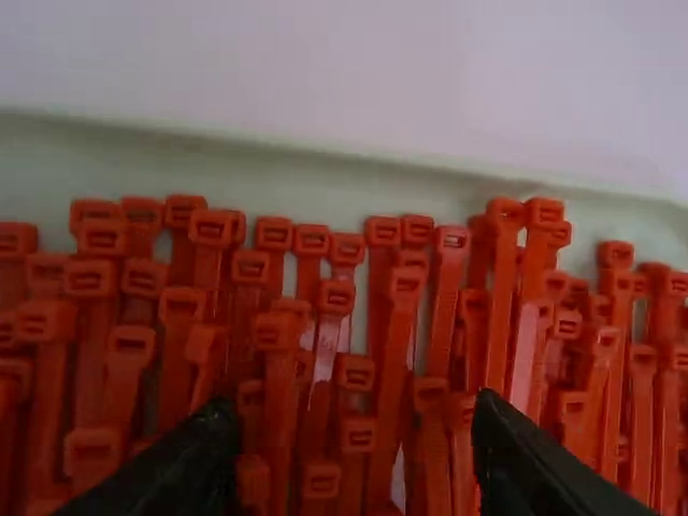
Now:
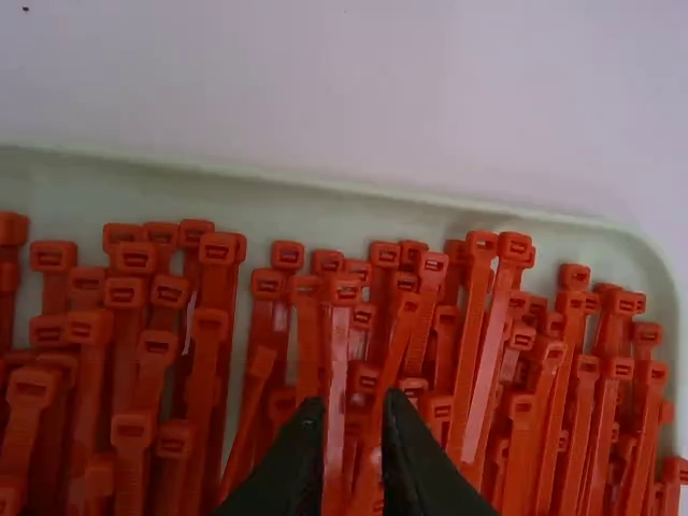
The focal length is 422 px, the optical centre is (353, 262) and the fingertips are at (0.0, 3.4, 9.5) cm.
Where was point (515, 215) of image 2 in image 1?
[541, 183]
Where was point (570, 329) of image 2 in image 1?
[619, 313]
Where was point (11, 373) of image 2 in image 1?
out of view
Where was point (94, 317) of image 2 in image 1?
[49, 309]
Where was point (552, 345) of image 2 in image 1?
[604, 331]
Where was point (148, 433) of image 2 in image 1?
[115, 454]
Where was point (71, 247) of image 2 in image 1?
[30, 229]
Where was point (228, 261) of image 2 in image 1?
[224, 241]
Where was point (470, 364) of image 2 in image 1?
[500, 359]
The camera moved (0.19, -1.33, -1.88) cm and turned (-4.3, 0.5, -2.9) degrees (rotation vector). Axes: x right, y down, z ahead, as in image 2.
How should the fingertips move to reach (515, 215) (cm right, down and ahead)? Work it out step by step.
Same point in image 1: (541, 183)
Lens distortion: small
Without the rotation = (541, 183) rotated by (4.3, -0.5, 2.9) degrees = (544, 160)
Shift in y = 160 - 215 = -55 px
Pixels from centre = 160 - 262 = -102 px
Depth = (focal length * move down - pixels from centre * move ahead) / shift = (422 * (-1.33) - (-102) * (-1.88)) / (-55) = (-561.26 - 191.76) / (-55) = -753.02 / (-55) = 13.7 cm
Right of the camera = (x - centre x) * depth / focal length = (515 - 353) * 13.7 / 422 = 5.3 cm
Down from the camera = (y - centre y) * depth / focal length = (215 - 262) * 13.7 / 422 = -1.5 cm
From the fingertips = (right, down, depth) - fingertips = (5.3, -1.5, 13.7) - (0.0, 3.4, 9.5) = (5.3, -4.9, 4.2) cm
Between the fingers? no
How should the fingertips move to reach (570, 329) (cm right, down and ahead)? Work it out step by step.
Same point in image 1: (619, 313)
Lens distortion: small
Without the rotation = (619, 313) rotated by (4.3, -0.5, 2.9) degrees = (610, 294)
Shift in x = 610 - 570 = 40 px
Pixels from centre = 610 - 353 = 257 px
Depth = (focal length * move right - pixels from centre * move ahead) / shift = (422 * 0.19 - 257 * (-1.88)) / 40 = (80.18 - (-483.16)) / 40 = 563.34 / 40 = 14.1 cm
Right of the camera = (x - centre x) * depth / focal length = (570 - 353) * 14.1 / 422 = 7.3 cm
Down from the camera = (y - centre y) * depth / focal length = (329 - 262) * 14.1 / 422 = 2.2 cm
From the fingertips = (right, down, depth) - fingertips = (7.3, 2.2, 14.1) - (0.0, 3.4, 9.5) = (7.3, -1.2, 4.6) cm
Between the fingers? no
